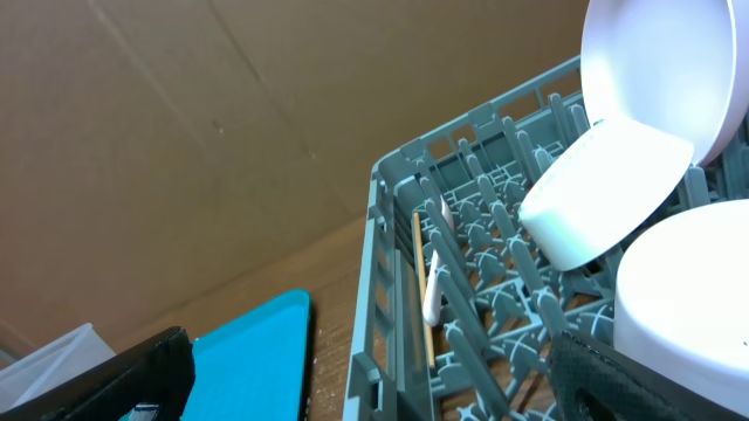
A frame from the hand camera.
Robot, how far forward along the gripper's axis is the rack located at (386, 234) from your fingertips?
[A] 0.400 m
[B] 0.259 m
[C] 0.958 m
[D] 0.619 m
[B]
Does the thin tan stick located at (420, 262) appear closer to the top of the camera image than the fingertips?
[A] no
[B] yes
[B]
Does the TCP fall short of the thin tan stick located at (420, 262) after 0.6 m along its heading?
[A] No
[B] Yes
[A]
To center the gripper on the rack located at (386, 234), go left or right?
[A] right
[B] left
[A]
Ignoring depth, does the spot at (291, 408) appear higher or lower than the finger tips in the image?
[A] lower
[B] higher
[A]
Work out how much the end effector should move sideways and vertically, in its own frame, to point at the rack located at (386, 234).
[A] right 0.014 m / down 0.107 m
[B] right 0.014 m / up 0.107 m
[A]
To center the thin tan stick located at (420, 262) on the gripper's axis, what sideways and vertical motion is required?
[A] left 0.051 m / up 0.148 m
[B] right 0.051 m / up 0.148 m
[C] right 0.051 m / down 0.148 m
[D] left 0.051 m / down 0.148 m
[C]
